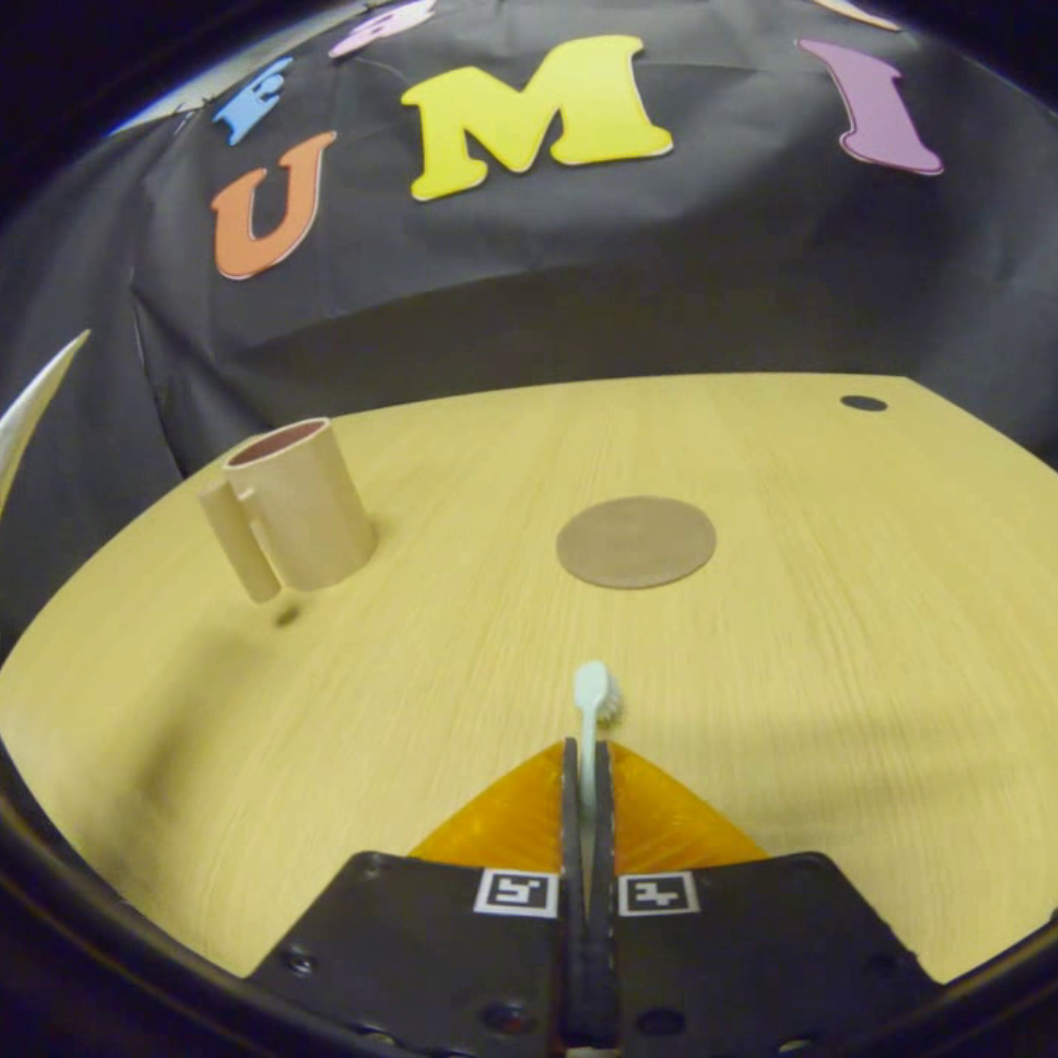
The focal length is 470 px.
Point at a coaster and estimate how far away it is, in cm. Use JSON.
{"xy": [637, 540], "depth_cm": 25.4}
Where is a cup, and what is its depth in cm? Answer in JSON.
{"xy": [293, 504], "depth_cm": 21.5}
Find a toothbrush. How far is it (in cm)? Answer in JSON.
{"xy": [591, 698], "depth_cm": 15.1}
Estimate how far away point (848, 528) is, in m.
0.242
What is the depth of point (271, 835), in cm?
11.0
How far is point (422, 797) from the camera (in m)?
0.133
